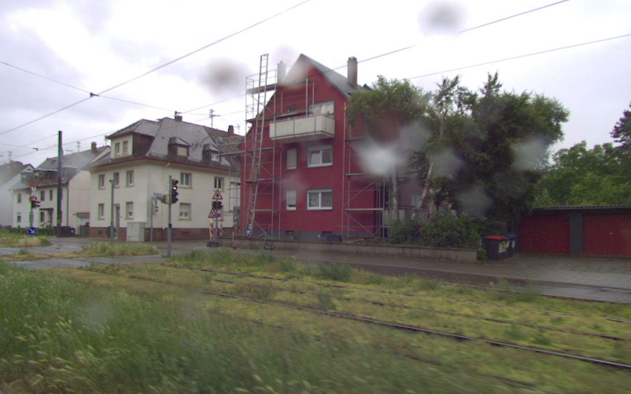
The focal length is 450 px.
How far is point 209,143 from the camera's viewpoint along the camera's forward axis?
155 feet

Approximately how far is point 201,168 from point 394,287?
3328cm

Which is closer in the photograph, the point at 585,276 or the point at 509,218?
the point at 585,276

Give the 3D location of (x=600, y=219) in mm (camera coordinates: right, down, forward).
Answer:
(14189, 1102, 22612)

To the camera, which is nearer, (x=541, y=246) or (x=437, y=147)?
(x=437, y=147)

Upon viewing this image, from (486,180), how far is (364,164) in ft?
23.9

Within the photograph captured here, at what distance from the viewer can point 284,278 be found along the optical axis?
13.5m

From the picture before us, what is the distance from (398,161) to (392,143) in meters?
0.99

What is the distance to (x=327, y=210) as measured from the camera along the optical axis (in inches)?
1114

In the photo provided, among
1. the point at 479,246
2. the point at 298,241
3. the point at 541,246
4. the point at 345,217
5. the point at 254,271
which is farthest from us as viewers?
the point at 298,241

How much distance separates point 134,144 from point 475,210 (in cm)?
3051

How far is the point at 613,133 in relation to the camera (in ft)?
159

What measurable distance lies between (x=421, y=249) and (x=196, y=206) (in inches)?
1031

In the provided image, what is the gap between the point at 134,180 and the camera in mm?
38789

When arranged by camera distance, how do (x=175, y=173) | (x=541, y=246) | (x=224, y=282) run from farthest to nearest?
1. (x=175, y=173)
2. (x=541, y=246)
3. (x=224, y=282)

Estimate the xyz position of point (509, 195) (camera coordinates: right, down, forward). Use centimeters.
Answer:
(911, -6, 2130)

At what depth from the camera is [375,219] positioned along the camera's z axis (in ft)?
86.7

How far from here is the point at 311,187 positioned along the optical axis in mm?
28857

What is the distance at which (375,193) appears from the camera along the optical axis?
2657 cm

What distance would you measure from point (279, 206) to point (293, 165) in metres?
2.82

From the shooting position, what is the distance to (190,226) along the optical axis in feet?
135

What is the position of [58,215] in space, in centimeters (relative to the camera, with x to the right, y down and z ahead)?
(-3302, 227, 5720)

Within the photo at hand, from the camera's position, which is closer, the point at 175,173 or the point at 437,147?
the point at 437,147
